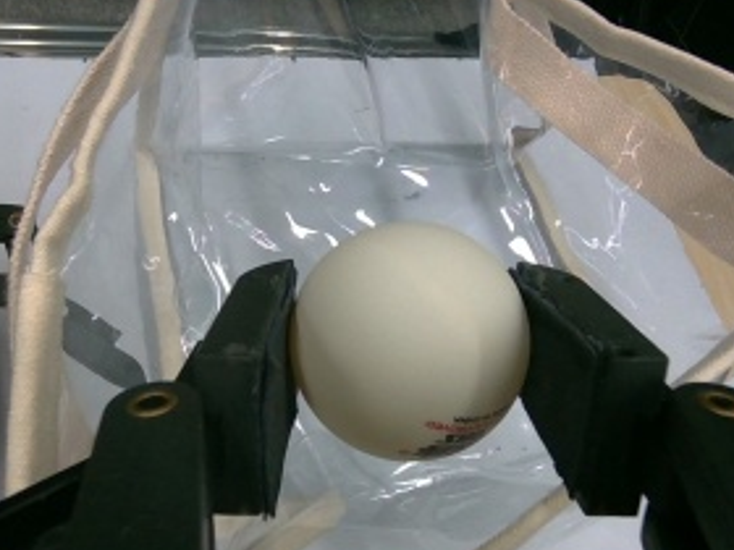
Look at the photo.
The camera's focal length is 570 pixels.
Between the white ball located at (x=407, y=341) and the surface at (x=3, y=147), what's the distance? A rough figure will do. 0.30 m.
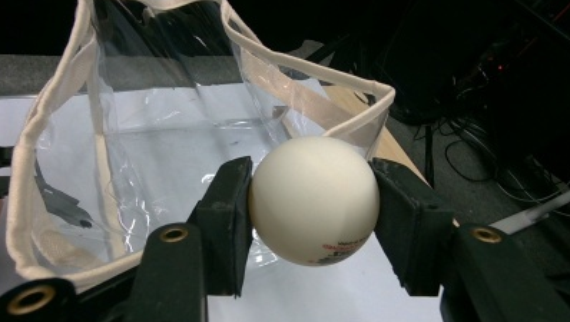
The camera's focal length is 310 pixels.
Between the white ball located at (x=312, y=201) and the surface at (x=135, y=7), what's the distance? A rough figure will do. 0.24 m.
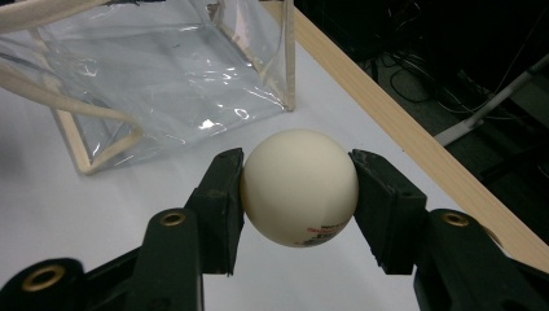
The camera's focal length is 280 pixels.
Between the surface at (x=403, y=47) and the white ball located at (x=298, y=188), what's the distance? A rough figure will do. 2.00 m.
